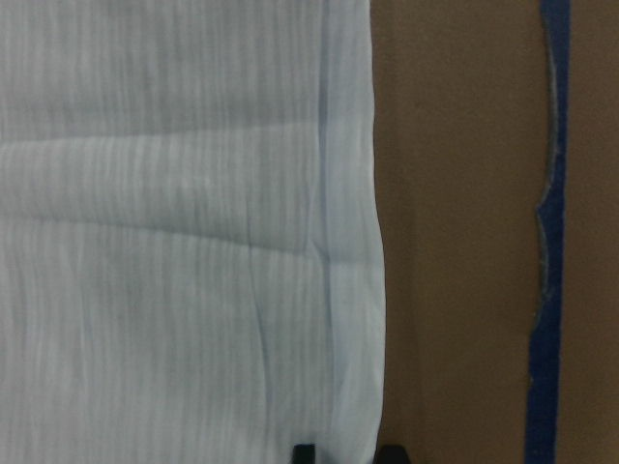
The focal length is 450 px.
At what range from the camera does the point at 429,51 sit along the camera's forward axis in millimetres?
147

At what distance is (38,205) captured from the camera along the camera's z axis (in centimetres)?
15.2

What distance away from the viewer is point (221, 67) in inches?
5.88

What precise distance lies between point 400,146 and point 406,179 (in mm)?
11

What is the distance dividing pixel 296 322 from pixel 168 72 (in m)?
0.094

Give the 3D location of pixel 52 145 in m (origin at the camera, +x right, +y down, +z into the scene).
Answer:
(-0.088, -0.029, 0.152)

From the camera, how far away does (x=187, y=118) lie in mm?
150

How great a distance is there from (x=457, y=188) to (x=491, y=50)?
4.6 cm

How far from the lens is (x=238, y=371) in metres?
0.151

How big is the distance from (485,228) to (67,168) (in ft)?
0.464

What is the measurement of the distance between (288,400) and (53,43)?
145mm

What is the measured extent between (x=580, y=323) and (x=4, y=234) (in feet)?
0.644

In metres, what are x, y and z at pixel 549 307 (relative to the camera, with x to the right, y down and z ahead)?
(0.078, 0.025, 0.147)

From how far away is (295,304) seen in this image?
0.150m

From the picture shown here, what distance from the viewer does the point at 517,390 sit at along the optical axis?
0.484 ft

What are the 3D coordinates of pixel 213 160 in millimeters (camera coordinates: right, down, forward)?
(-33, -23, 150)

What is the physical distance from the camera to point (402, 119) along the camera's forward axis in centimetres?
14.7

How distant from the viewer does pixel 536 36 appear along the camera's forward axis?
14.5 centimetres
